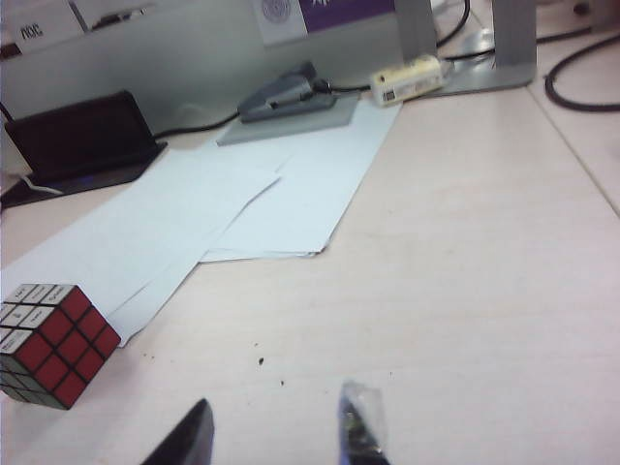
Compared with the jaws, is the cube on the left or the right?
left

how far in front of the tool tip is the cube, along the approach
(in millimetres) No need to be exact. Leave out the unit.
135

